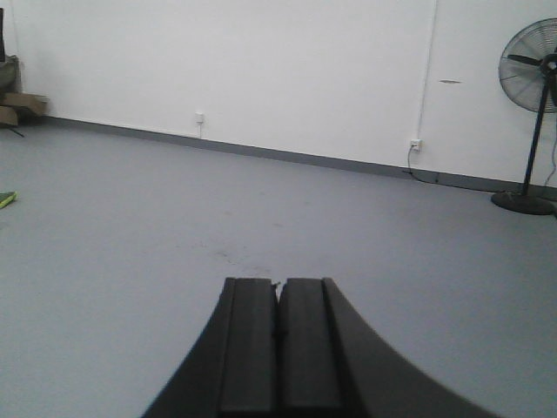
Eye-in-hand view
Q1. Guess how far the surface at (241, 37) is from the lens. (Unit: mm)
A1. approximately 3822 millimetres

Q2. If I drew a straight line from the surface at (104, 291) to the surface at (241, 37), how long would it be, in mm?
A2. approximately 2724 millimetres

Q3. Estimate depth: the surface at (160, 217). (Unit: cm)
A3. approximately 260.0 centimetres

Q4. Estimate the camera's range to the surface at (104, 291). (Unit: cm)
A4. approximately 182.1 centimetres

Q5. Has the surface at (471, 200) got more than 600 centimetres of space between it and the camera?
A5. no

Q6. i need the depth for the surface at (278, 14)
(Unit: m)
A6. approximately 3.635 metres

